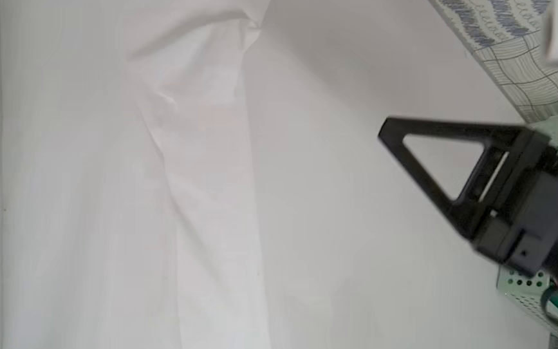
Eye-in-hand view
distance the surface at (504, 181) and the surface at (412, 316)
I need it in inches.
The distance is about 16.1 inches.

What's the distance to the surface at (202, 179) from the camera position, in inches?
16.7 inches.

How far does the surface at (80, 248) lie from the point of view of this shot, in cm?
35.6 centimetres.

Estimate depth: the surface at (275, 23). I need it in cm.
The depth is 49.4 centimetres.

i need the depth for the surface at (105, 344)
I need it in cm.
Its depth is about 36.0 centimetres.

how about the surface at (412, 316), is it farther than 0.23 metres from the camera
Yep.

